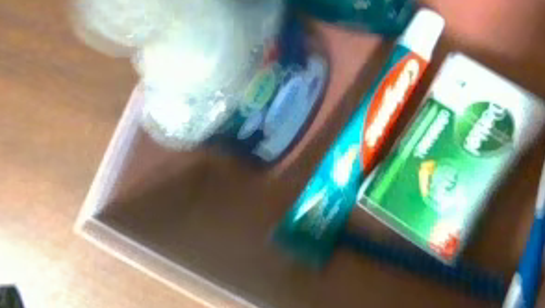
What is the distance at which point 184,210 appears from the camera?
34.0cm

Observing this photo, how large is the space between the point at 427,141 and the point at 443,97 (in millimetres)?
24

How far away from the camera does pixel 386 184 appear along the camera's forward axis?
0.958ft

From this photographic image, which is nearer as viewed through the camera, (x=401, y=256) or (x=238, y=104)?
(x=238, y=104)

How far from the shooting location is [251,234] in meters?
0.338

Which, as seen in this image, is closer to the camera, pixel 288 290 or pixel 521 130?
pixel 521 130

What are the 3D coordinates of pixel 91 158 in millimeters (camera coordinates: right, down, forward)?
(-112, 2, 386)

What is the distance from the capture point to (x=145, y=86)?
0.251m

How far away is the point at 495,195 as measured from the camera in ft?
0.979

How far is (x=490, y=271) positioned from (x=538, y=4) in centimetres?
13.7

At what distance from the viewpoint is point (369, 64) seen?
331 millimetres

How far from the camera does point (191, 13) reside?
218 mm

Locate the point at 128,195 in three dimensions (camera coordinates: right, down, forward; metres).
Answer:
(-0.066, 0.019, 0.288)

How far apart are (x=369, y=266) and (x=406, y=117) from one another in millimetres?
80

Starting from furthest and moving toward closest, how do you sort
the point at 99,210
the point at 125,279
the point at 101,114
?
the point at 101,114
the point at 125,279
the point at 99,210

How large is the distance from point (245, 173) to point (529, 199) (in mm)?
152

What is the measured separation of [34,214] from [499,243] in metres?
0.280

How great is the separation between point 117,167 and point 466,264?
17.4 centimetres

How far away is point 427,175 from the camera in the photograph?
0.284 metres

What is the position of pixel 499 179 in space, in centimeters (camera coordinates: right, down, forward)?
(10.7, 1.2, 27.8)

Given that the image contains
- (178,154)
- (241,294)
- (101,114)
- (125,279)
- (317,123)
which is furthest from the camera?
(101,114)

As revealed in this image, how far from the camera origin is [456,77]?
28.9 cm
